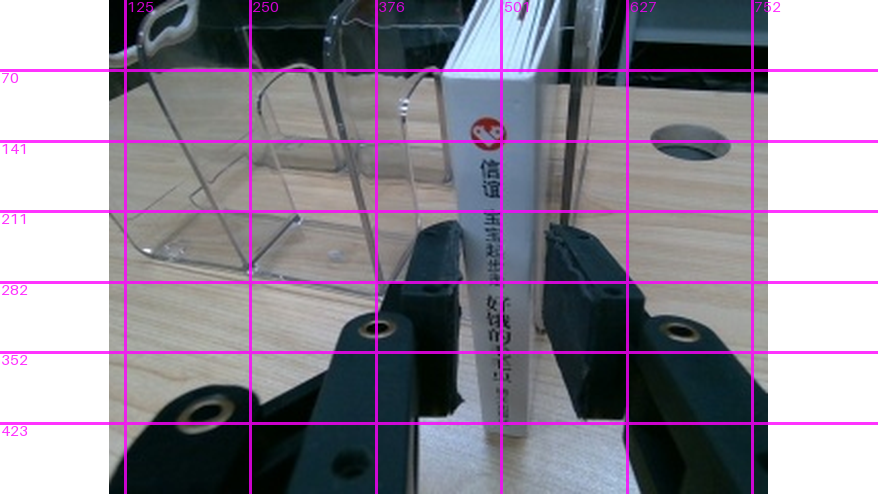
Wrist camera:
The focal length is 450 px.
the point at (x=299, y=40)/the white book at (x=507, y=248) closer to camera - the white book at (x=507, y=248)
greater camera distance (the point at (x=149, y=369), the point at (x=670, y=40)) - the point at (x=670, y=40)
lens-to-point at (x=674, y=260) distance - 0.215 meters
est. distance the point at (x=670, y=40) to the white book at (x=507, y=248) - 1.725 meters
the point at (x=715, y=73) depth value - 1.708 meters
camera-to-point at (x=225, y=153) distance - 0.213 meters
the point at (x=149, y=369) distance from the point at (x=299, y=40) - 0.182 meters
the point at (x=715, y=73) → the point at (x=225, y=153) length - 2.027 meters
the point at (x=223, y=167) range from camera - 0.212 meters
